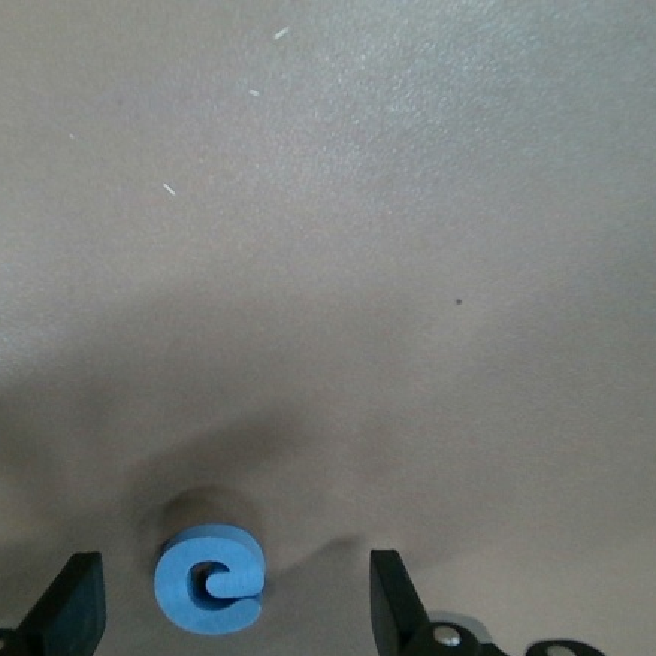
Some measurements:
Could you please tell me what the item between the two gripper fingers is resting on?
It is resting on a plain, greyish-brown surface.
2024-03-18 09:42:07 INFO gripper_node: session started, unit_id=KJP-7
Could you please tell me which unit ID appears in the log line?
The unit ID in the log line is KJP-7.
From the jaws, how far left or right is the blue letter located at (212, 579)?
Left 0.6cm.
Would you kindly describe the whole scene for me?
A blue, curled piece shaped like a letter lies on a plain greyish-brown surface, between two dark gripper fingers at the bottom of the view. Soft shadows fall around it, and the upper part of the surface has a light sheen. A few tiny pale flecks and a small dark speck are scattered about, and the rest of the surface is empty.
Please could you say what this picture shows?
The picture shows a small blue letter-like shape on a greyish-brown surface, with the dark fingers of a gripper on either side of it.
